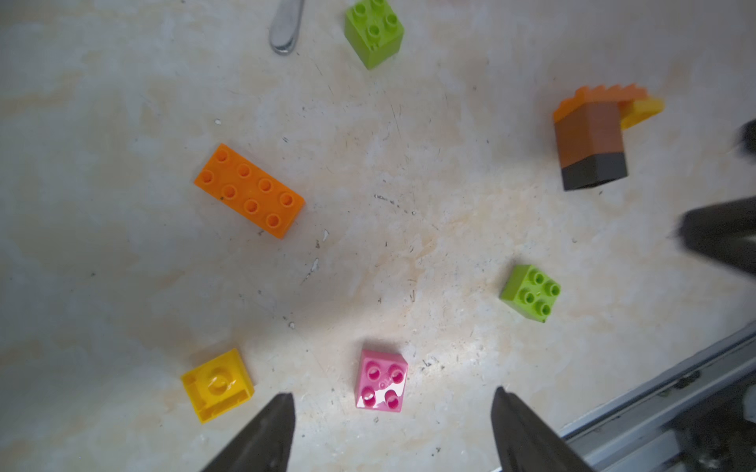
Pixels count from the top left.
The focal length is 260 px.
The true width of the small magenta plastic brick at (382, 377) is 3.2 centimetres.
